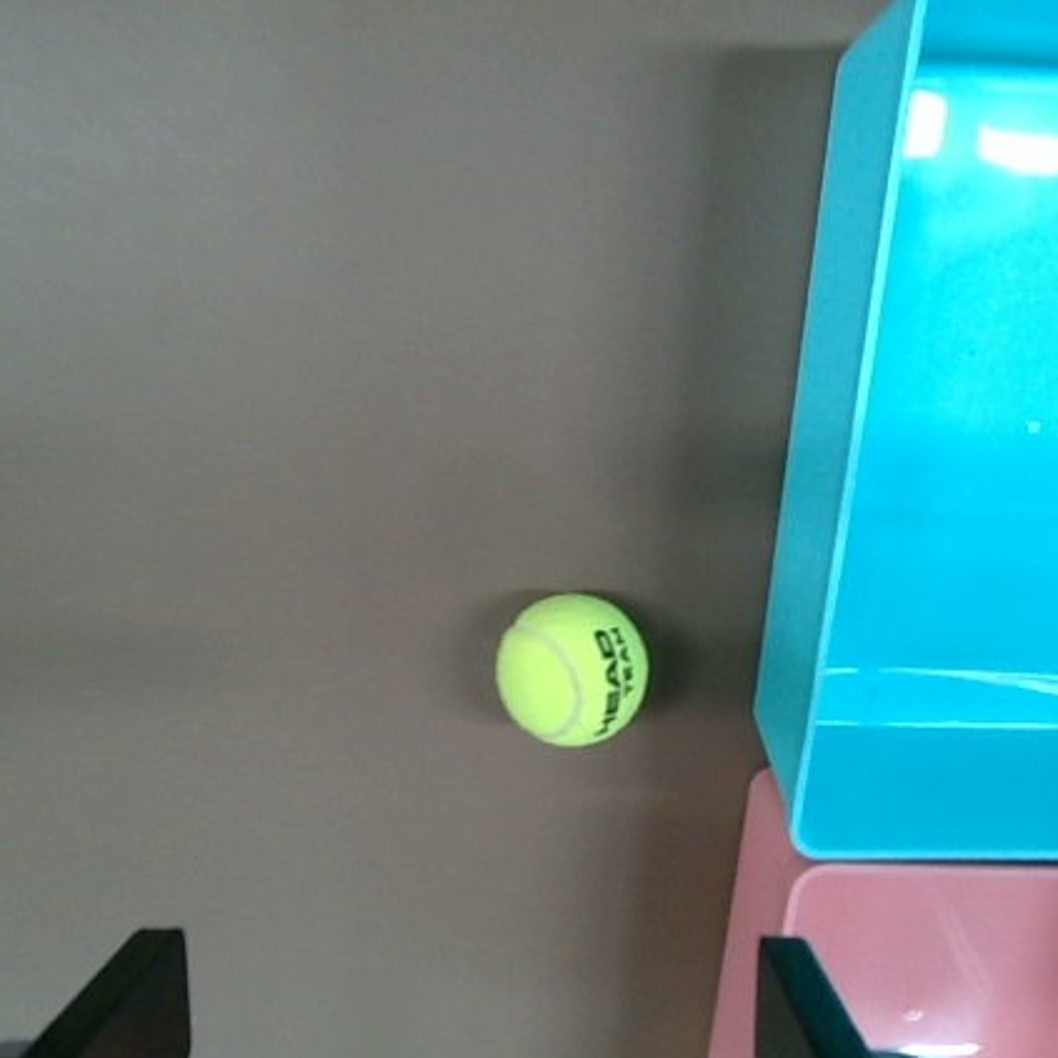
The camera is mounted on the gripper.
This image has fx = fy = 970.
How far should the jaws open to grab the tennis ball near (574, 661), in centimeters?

My estimate is 6.5 centimeters.

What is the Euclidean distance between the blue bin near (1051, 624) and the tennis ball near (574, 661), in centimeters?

Best guess: 24.3 centimeters.

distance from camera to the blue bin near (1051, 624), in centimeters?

Looks like 46.6 centimeters.

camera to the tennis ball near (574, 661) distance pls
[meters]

It's 0.401 meters away.

